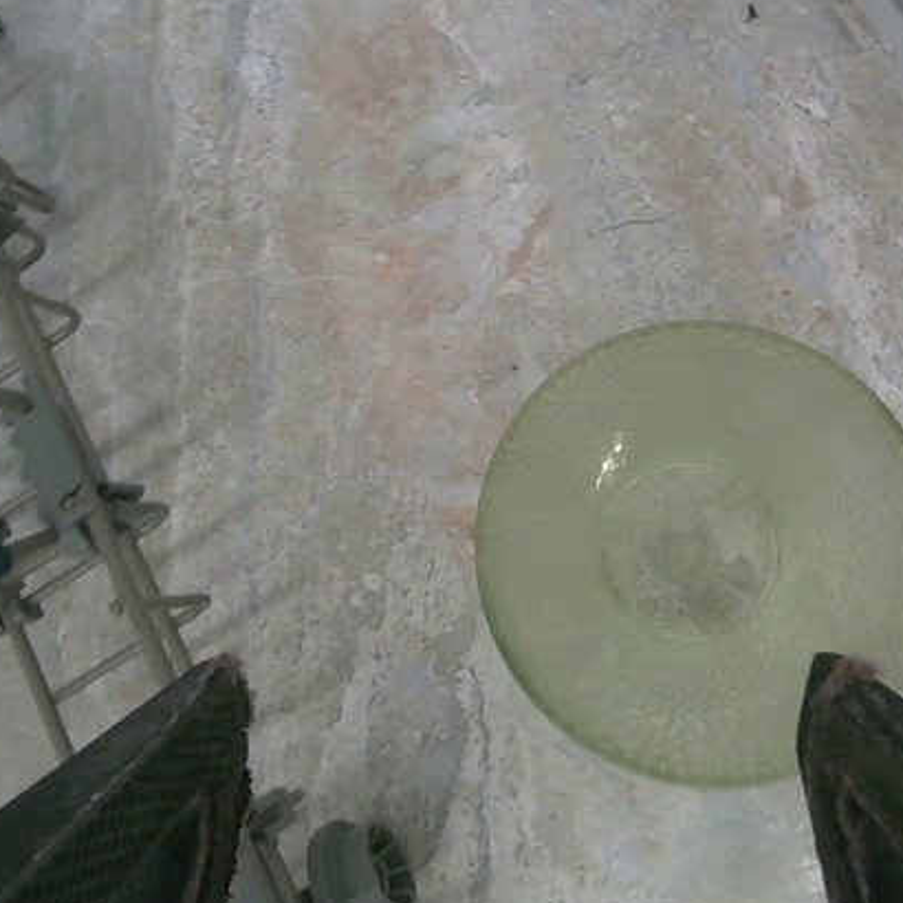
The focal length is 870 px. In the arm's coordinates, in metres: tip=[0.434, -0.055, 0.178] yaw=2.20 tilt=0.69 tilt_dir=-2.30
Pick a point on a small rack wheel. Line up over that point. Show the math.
Small rack wheel: at (353, 873)
Spot straight below the gripper: (619, 624)
Offset right in the image ≈ -0.070 m
Offset up in the image ≈ -0.063 m
Image right, in the arm's axes = (cos(yaw), sin(yaw)) = (cos(2.20), sin(2.20)) = (-0.589, 0.808)
Image up, in the arm's axes = (-sin(yaw), cos(yaw)) = (-0.808, -0.589)
Move = offset right × image right + offset up × image up = -0.070 × (-0.589, 0.808) + (-0.063) × (-0.808, -0.589) = (0.092, -0.019) m
Goal = tip + move = (0.434, -0.055) + (0.092, -0.019) = (0.526, -0.074) m
Distance to move = √(0.092² + (-0.019)²) = 0.094 m
Lined up before the move (within 0.02 m)? 0.094 ≥ 0.02, so no
